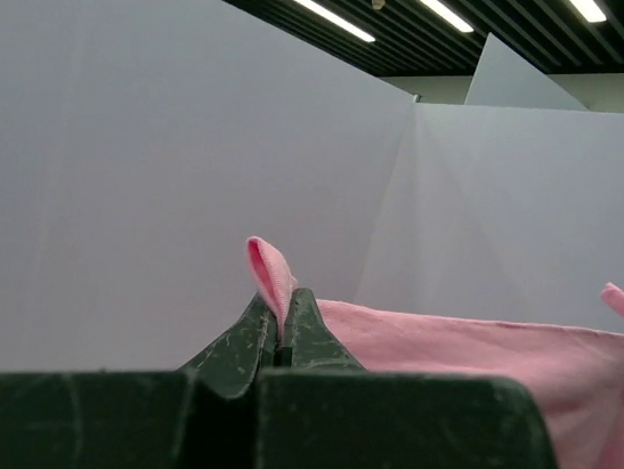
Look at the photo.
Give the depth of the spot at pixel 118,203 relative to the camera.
It's about 86.2cm away.
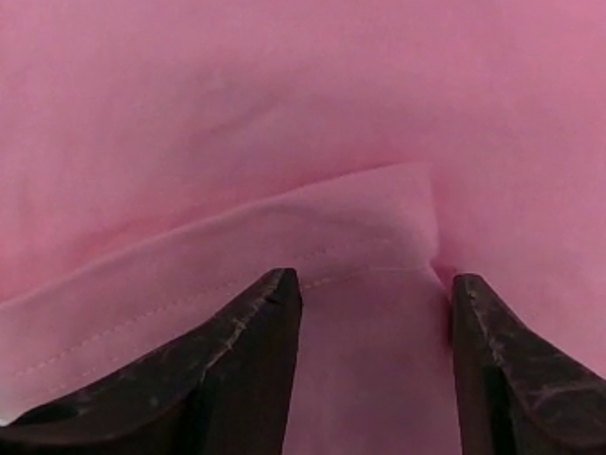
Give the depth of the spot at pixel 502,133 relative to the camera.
It's about 15.0cm away.
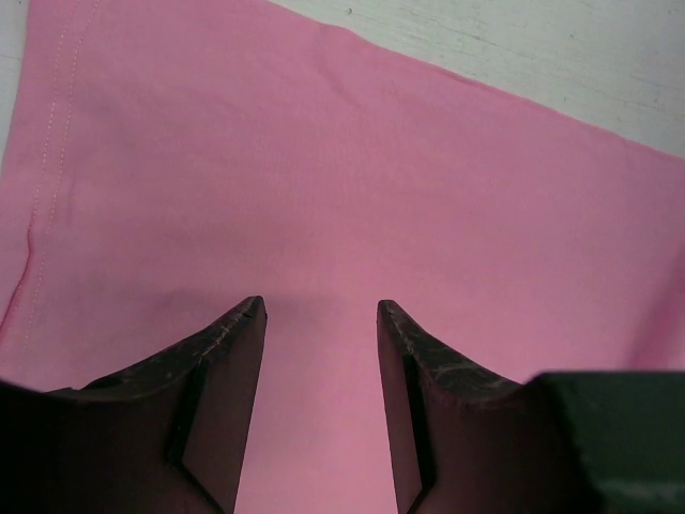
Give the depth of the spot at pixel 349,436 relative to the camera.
It's about 21.8cm away.
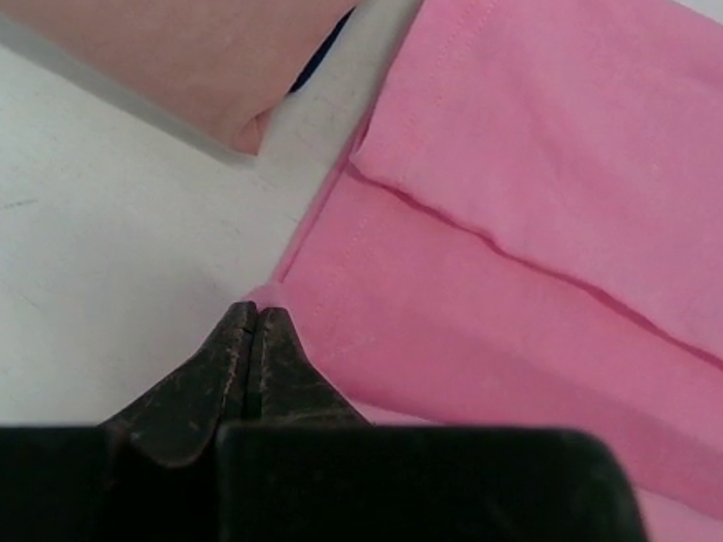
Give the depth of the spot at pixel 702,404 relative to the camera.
It's about 22.6cm away.
